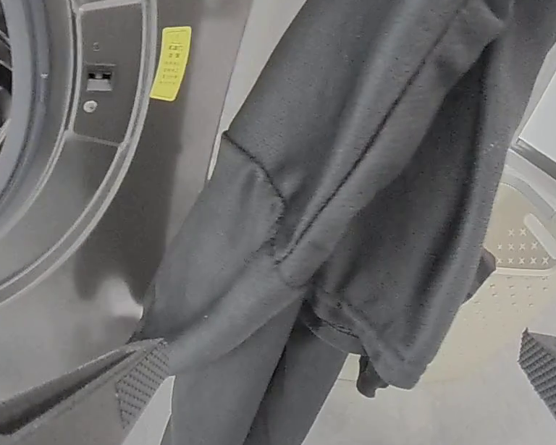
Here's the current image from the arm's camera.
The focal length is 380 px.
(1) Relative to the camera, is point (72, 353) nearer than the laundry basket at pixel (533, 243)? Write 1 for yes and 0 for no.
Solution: 1
